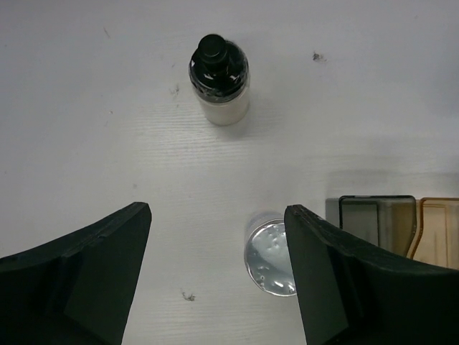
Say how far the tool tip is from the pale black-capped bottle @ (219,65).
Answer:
about 148 mm
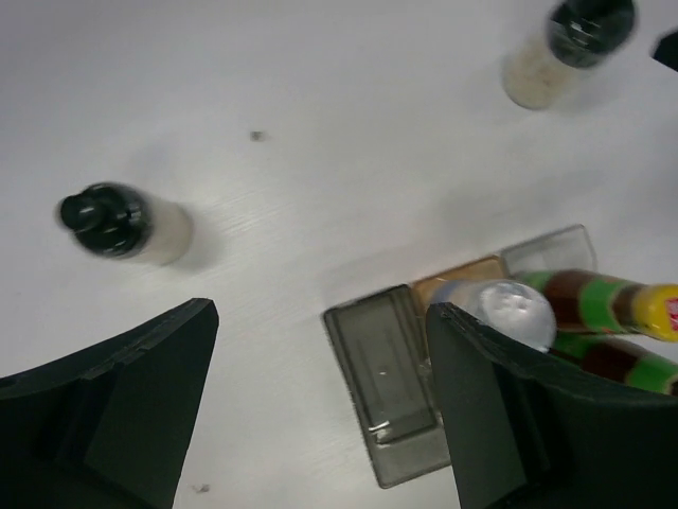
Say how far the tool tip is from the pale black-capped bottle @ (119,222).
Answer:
about 218 mm
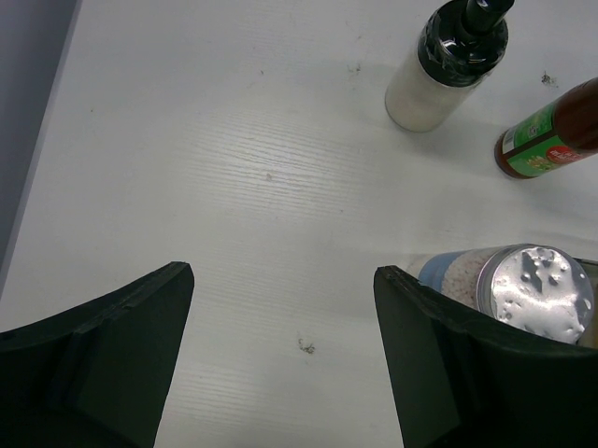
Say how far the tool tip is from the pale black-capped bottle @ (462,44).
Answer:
about 206 mm
